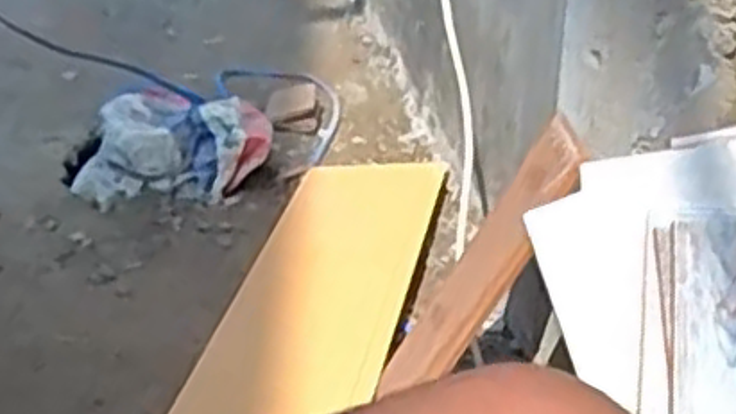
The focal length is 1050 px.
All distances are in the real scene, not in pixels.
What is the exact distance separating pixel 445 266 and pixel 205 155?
425 millimetres

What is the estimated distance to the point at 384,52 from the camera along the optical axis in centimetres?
207.4

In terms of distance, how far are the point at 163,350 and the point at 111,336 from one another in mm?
75

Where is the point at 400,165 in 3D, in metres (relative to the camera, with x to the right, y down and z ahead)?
(0.053, -0.064, 1.681)

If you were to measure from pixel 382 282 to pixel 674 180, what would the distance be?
824 mm

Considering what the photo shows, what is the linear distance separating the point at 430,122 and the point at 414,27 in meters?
0.16

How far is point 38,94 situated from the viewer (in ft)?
6.49

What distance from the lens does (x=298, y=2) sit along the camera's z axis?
2465 millimetres

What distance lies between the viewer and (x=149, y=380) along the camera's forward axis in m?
1.22

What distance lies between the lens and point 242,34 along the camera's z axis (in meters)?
2.24

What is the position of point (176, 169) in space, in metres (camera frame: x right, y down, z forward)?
(-0.276, -0.052, 1.596)

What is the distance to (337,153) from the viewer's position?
5.783 ft

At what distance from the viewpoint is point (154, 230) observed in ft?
5.00

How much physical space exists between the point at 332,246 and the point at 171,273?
29.2 cm

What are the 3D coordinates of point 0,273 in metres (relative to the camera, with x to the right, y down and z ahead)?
(-0.467, 0.088, 1.423)

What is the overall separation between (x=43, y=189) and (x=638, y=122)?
1074mm

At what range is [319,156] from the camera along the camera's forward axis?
69.22 inches

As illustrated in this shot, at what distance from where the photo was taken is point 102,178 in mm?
1611
